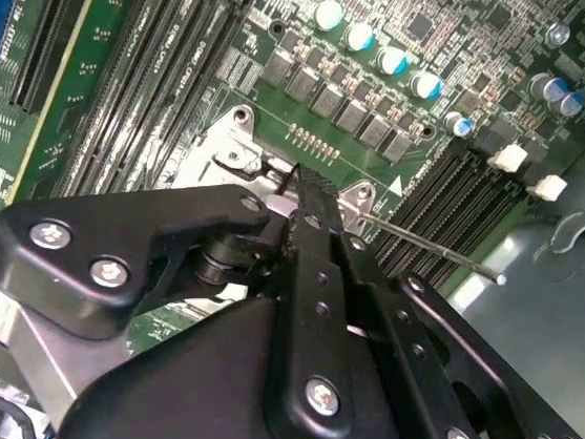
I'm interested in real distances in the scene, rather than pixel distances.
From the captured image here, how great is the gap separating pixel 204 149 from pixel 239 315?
90 mm

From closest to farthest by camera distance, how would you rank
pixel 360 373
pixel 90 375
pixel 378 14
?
pixel 90 375 → pixel 360 373 → pixel 378 14

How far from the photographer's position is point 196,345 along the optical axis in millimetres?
71

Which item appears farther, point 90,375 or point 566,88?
point 566,88

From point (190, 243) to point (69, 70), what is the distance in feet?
0.22

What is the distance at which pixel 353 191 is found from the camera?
0.17 m

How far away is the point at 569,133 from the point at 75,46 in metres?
0.17

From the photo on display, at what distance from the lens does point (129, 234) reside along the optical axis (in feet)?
0.27

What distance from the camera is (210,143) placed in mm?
156

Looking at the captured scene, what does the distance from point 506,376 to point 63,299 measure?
0.323 ft

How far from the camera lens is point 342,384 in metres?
0.07

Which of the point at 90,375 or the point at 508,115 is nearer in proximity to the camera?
the point at 90,375

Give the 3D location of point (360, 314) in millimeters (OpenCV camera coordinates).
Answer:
(17, 23, 103)

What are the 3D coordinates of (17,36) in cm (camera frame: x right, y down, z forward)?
(-9.6, -6.4, 14.0)

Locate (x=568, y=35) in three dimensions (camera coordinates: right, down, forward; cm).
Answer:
(9.5, -6.4, 14.4)

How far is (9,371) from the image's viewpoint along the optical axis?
2.96 inches

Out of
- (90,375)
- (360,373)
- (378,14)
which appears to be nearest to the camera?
(90,375)

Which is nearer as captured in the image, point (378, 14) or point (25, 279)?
point (25, 279)

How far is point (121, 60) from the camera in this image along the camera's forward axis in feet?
0.47

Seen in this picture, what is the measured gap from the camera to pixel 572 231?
0.15 m

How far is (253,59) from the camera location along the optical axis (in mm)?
145

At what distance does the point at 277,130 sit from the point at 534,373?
12.3cm
